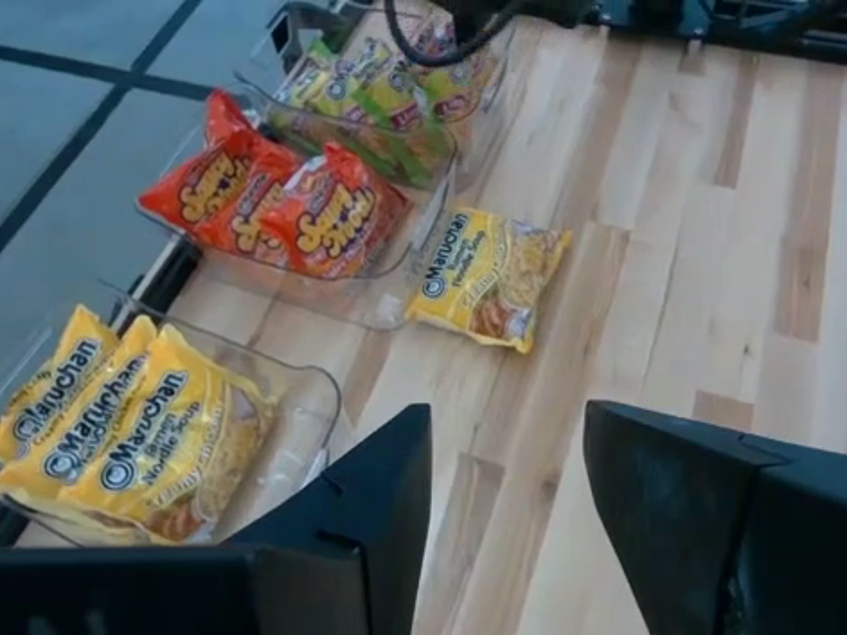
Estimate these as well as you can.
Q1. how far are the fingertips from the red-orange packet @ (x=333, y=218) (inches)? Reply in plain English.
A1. Approximately 16.5 in.

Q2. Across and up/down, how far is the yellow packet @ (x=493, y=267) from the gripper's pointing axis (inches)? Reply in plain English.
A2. It's 0.9 in to the right and 2.7 in down in the gripper's frame.

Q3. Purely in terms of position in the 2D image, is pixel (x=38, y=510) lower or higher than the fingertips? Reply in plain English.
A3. Pixel (x=38, y=510) is lower in the 2D image.

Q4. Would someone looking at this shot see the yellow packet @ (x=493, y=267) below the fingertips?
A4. No.

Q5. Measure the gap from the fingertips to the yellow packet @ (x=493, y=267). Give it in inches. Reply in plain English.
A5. 16.2 in in a straight line.

